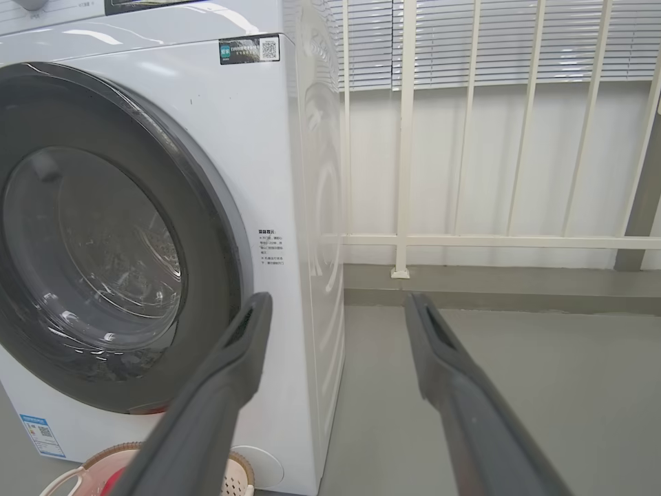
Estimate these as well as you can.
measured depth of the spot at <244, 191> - 395 mm
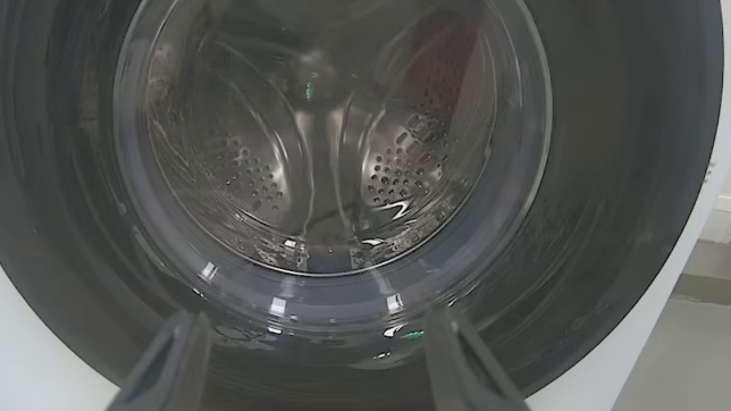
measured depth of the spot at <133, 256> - 378 mm
